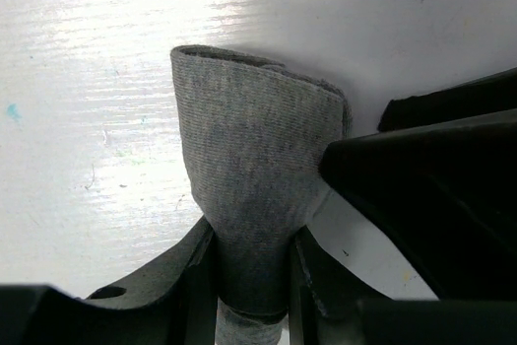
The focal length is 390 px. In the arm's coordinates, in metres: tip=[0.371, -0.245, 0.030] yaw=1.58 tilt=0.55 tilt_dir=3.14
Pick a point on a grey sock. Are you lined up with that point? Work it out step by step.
Grey sock: at (259, 122)
Spot straight below the gripper: (257, 222)
Offset right in the picture ≈ 0.002 m
Offset up in the picture ≈ 0.044 m
Picture right, in the arm's axes = (cos(yaw), sin(yaw)) = (cos(1.58), sin(1.58)) = (-0.009, 1.000)
Picture up, in the arm's axes = (-sin(yaw), cos(yaw)) = (-1.000, -0.009)
Move = offset right * picture right + offset up * picture up = 0.002 * (-0.009, 1.000) + 0.044 * (-1.000, -0.009) = (-0.044, 0.002) m
New position = tip + move = (0.371, -0.245) + (-0.044, 0.002) = (0.327, -0.243) m
Distance to move = sqrt((-0.044)^2 + 0.002^2) = 0.044 m
Lined up (within 0.02 m)? 0.044 >= 0.02, so no
